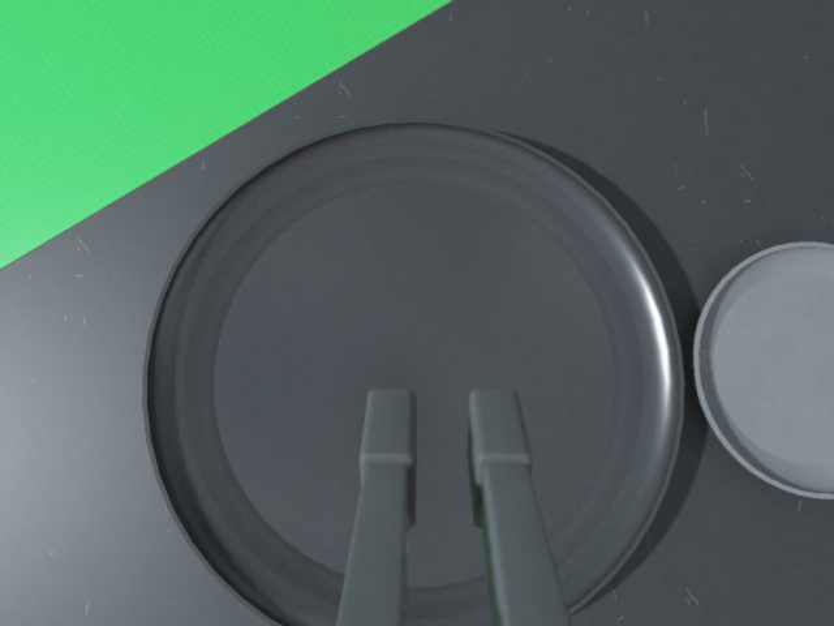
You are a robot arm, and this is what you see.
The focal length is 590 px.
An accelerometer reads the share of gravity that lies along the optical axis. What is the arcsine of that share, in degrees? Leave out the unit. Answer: 82
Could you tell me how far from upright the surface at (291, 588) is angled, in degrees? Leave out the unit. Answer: 67
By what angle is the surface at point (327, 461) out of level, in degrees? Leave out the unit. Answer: 0
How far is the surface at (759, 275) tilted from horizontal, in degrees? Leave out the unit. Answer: 21
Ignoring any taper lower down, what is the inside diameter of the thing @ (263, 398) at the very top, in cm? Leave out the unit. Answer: 27
